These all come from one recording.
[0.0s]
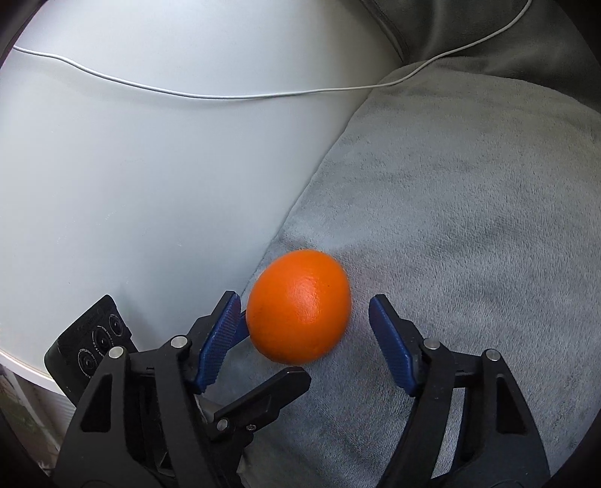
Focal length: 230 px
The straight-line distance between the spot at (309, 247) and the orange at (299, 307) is 77 mm.
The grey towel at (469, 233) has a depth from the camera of 108 mm.
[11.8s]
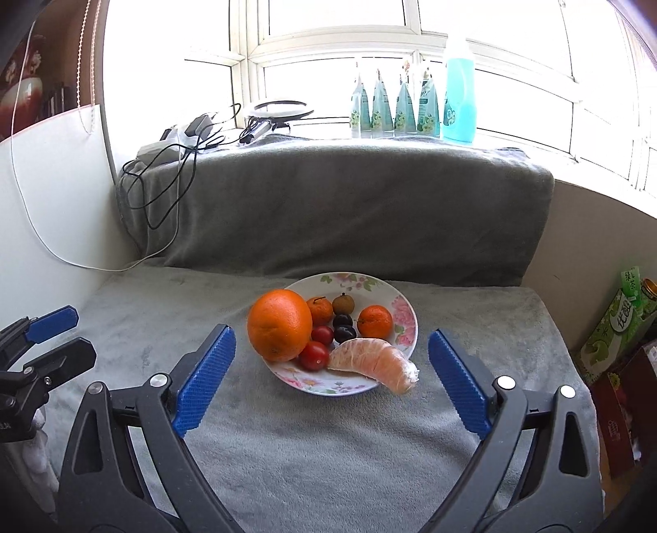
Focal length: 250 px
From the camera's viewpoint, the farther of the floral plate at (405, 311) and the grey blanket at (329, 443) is the floral plate.
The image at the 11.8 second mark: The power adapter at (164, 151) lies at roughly 380 mm from the camera.
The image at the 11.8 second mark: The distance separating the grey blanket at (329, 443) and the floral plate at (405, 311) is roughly 169 mm.
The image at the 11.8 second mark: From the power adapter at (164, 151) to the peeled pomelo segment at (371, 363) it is 496 mm.
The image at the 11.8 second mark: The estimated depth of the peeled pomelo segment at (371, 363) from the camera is 220 mm.
